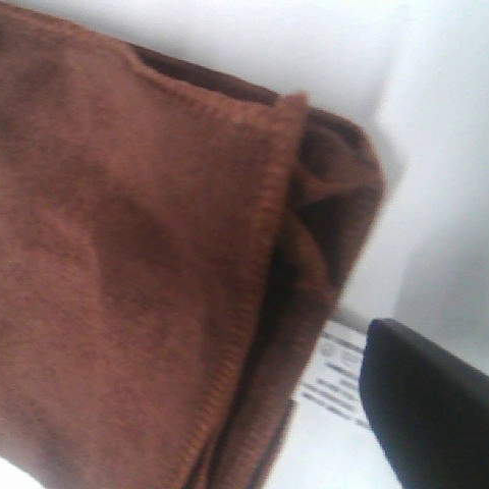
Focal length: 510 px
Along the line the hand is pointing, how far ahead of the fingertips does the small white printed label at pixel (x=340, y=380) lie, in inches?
0.8 inches
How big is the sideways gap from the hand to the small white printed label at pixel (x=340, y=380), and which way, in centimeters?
Right by 4.9 centimeters
